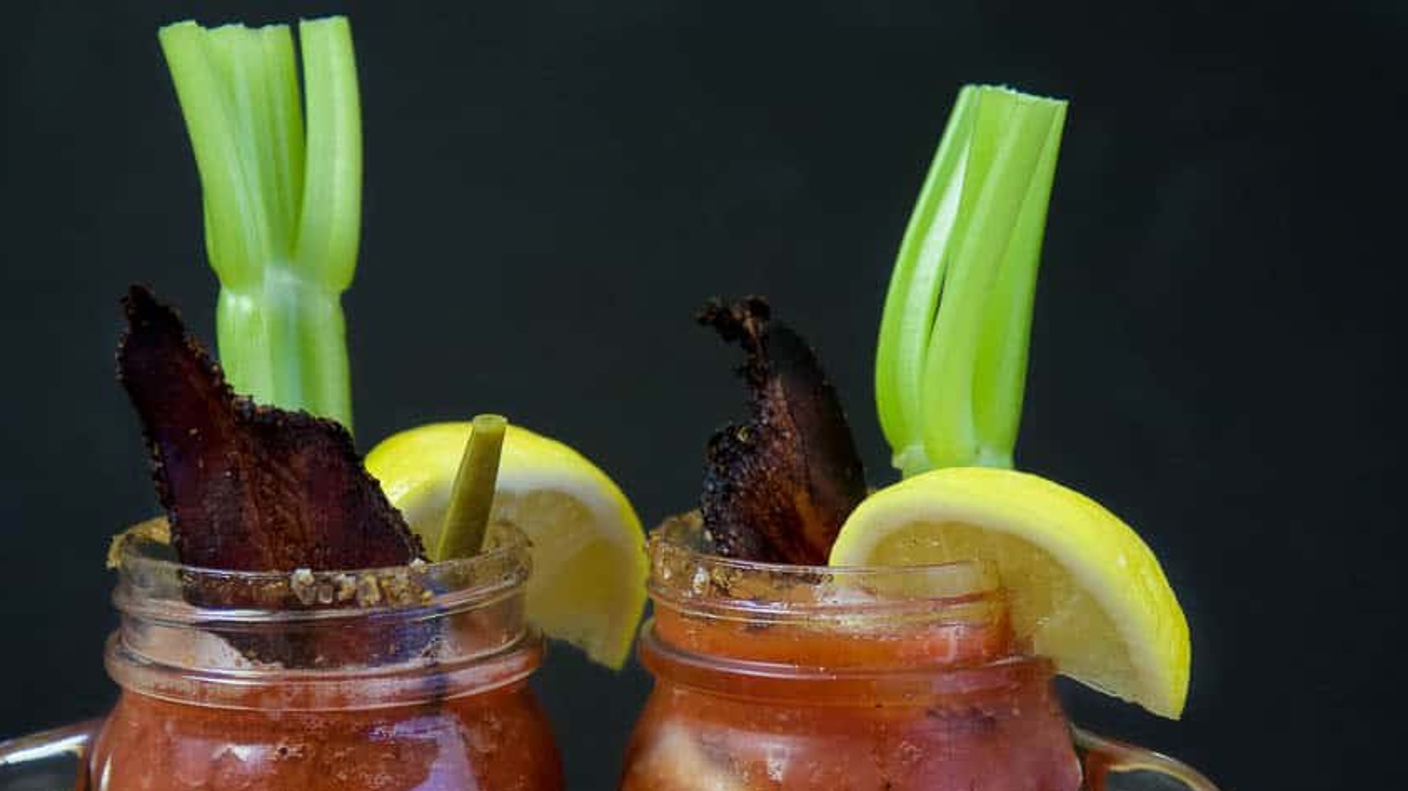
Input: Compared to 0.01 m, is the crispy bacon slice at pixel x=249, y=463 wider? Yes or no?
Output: yes
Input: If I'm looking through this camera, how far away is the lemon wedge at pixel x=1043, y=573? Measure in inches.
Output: 25.2 in
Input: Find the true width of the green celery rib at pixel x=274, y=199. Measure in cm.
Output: 2.6 cm
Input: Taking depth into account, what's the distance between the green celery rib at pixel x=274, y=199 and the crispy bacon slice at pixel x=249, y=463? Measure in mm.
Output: 57 mm
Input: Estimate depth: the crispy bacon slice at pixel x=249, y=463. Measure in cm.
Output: 63.8 cm
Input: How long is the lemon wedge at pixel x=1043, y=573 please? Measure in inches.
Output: 2.3 in
